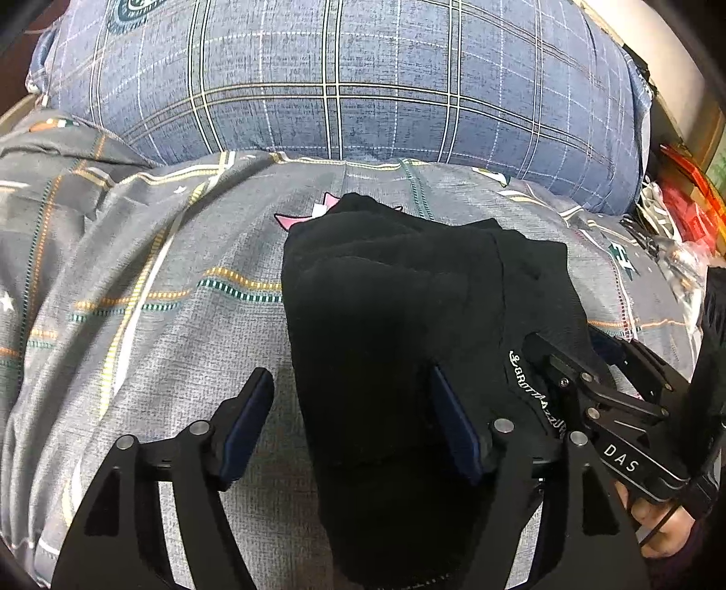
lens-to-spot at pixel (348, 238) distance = 142 millimeters
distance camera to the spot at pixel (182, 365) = 128 millimeters
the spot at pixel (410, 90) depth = 267 millimeters
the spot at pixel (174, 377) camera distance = 123 millimeters
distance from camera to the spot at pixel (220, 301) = 151 millimeters
